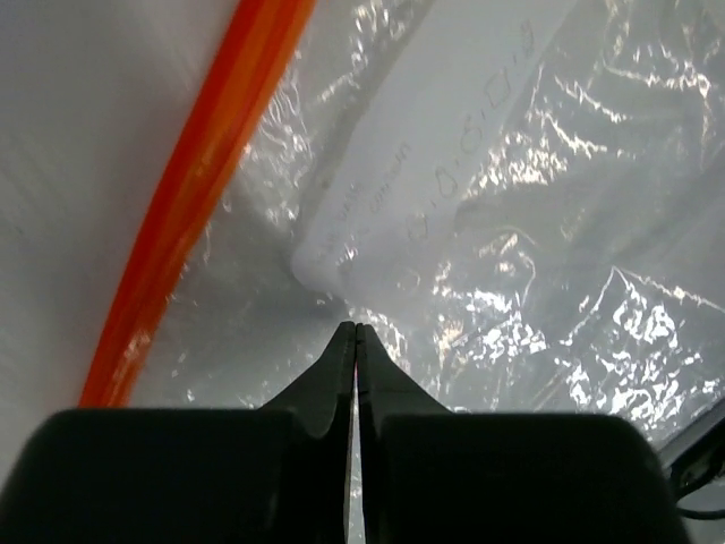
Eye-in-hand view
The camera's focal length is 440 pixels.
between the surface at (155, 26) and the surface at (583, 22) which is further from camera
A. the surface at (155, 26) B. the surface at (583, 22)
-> B
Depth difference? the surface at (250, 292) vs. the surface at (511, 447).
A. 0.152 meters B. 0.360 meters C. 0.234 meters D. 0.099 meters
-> D
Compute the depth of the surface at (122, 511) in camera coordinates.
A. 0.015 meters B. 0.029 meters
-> B
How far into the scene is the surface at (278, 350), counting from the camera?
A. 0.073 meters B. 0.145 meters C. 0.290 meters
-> B
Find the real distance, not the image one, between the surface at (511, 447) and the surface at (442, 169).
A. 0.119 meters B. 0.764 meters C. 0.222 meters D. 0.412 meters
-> A
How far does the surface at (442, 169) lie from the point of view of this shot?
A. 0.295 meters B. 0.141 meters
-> B
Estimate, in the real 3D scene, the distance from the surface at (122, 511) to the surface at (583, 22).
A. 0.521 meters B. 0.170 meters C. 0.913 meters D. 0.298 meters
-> B
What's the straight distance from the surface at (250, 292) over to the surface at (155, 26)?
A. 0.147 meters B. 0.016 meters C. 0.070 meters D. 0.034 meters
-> C
